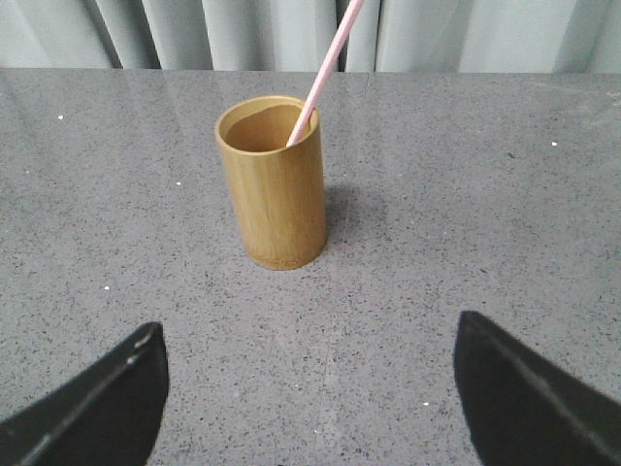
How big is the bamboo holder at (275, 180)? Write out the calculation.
Physical size ~ 14.7 cm
Opposite edges: (260, 97), (301, 265)
Size in pixels = sqrt((301 - 260)**2 + (265 - 97)**2) = 173 px
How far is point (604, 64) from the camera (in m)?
0.655
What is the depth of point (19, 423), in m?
0.073
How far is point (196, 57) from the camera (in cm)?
74.1
